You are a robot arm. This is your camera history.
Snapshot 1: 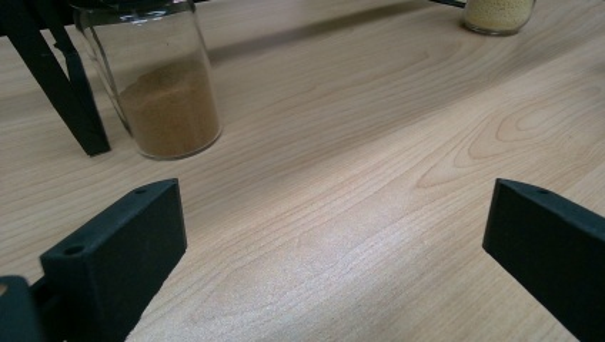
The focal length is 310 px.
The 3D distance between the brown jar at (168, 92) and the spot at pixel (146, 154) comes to 40 mm.
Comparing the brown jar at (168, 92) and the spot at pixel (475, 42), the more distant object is the spot at pixel (475, 42).
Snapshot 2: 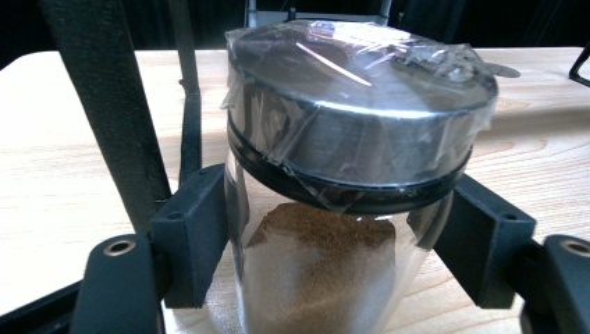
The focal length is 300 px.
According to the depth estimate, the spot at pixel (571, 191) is 156 mm from the camera.
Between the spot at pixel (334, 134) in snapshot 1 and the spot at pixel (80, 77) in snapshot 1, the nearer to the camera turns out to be the spot at pixel (334, 134) in snapshot 1.
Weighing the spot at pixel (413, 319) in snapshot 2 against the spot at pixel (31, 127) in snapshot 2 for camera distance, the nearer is the spot at pixel (413, 319) in snapshot 2.
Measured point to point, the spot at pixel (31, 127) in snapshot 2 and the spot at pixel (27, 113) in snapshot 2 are 20 mm apart.
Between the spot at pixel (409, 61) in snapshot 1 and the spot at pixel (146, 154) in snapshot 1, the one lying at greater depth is the spot at pixel (409, 61) in snapshot 1.
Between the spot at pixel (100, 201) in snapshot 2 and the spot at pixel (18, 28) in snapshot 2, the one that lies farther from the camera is the spot at pixel (18, 28) in snapshot 2.
